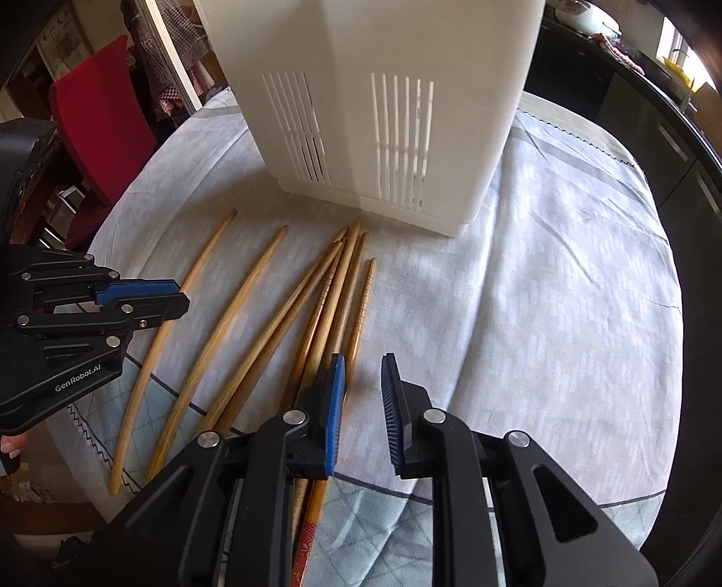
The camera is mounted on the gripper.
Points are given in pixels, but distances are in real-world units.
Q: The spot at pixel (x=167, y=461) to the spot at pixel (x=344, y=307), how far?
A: Approximately 15.0 cm.
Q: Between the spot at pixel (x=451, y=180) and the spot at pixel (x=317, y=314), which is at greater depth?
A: The spot at pixel (x=317, y=314).
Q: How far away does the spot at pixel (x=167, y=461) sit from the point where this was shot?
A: Approximately 12.0 cm.
